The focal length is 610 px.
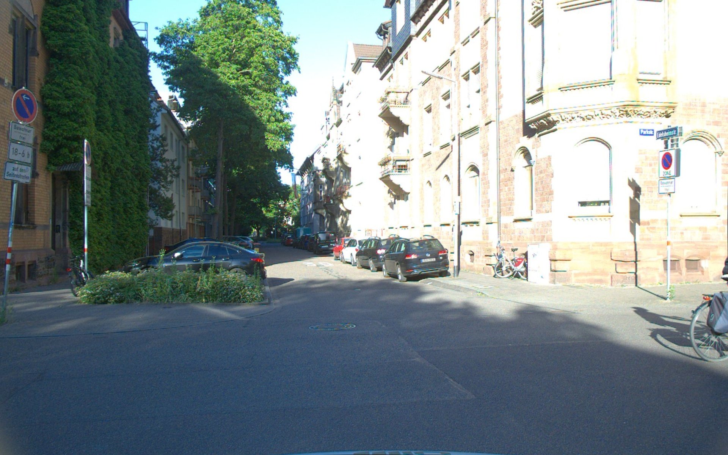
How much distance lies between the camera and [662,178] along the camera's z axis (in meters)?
14.0

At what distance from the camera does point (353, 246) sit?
108ft

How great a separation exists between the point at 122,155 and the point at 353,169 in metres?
26.4

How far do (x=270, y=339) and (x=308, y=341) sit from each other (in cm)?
57

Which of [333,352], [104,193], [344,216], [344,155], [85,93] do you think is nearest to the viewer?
[333,352]

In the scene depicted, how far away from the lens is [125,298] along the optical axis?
14.2m

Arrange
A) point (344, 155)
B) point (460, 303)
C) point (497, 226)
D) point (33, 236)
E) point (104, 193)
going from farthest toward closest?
1. point (344, 155)
2. point (104, 193)
3. point (497, 226)
4. point (33, 236)
5. point (460, 303)

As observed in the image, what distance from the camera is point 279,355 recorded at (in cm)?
747

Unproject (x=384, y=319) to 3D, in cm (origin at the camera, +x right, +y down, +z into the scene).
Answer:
(25, 158, 1060)

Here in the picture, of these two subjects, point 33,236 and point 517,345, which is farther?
point 33,236

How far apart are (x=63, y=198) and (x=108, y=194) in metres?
4.15

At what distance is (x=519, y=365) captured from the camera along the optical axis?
271 inches

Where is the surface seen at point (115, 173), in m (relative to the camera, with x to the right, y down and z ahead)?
(-11.23, -2.12, 26.99)

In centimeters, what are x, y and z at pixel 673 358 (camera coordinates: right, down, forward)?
(353, 149, 713)

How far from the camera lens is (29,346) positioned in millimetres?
8658

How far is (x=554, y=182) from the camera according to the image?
1789cm

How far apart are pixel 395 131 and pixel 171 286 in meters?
23.5

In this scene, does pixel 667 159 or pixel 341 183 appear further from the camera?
pixel 341 183

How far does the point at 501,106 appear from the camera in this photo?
2157 centimetres

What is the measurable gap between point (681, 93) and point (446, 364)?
13.7 m

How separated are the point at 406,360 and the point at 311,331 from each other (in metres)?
2.64

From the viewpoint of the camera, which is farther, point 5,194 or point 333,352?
point 5,194

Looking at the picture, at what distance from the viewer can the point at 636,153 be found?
1661 cm
